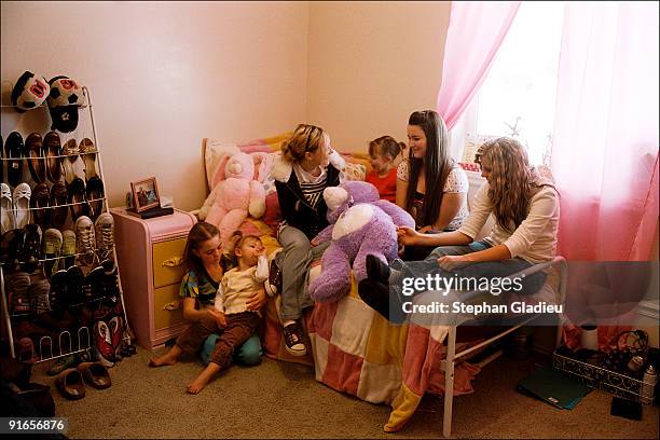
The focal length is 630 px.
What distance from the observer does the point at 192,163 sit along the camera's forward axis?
337 centimetres

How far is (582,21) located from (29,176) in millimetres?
2366

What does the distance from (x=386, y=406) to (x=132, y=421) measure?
3.13 feet

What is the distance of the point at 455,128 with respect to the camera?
307 centimetres

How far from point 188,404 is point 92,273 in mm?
753

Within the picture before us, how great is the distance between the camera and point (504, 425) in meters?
2.30

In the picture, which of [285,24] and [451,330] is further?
[285,24]

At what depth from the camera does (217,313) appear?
2.73 m

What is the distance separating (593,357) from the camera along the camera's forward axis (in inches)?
102

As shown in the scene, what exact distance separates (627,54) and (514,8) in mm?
508

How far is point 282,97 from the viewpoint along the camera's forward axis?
12.2 feet

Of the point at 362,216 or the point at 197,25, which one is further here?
the point at 197,25

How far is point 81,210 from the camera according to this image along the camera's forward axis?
275 centimetres

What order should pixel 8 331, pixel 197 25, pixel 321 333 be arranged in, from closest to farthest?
pixel 8 331 → pixel 321 333 → pixel 197 25

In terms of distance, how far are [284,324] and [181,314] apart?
0.59m

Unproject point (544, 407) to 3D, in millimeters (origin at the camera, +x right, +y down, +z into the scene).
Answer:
(827, 723, 2424)

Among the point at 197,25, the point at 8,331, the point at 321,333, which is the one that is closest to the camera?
the point at 8,331

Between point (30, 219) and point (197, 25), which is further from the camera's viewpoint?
point (197, 25)

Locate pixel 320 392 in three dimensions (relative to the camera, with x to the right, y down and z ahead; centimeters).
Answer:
(-4, 70, 254)

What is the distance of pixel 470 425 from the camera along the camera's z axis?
2299 millimetres

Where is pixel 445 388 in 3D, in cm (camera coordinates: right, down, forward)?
(41, 60, 224)

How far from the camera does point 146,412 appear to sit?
2357 mm

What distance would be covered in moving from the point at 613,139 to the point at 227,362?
1780 millimetres
